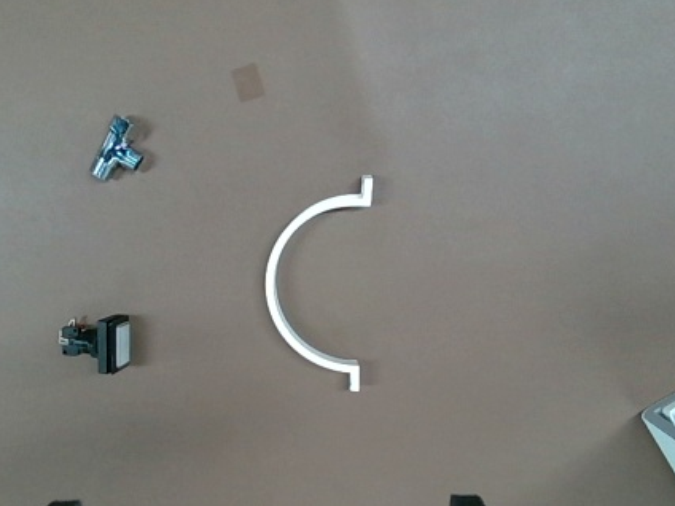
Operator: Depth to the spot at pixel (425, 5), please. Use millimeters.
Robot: Its depth is about 556 mm.
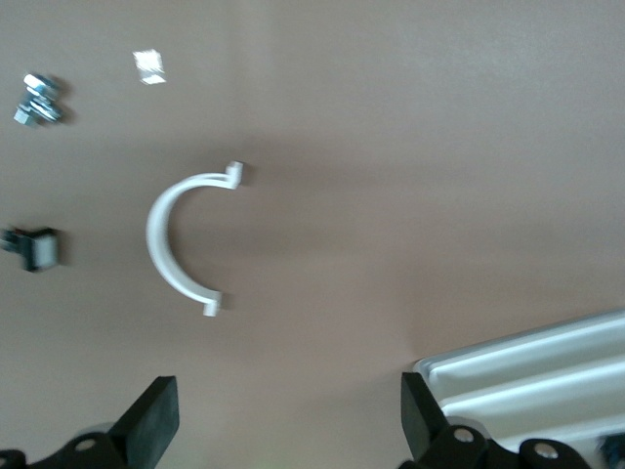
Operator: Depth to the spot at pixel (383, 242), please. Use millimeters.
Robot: Its depth is about 456 mm.
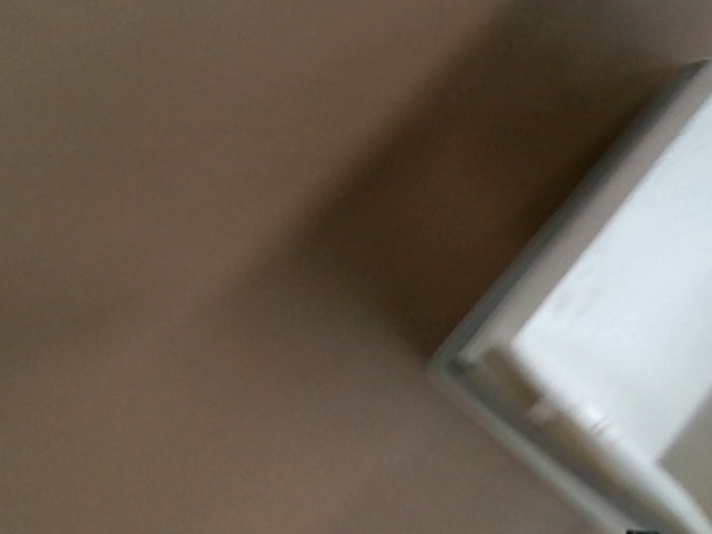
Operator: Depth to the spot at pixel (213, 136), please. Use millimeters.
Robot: Its depth is about 321 mm.
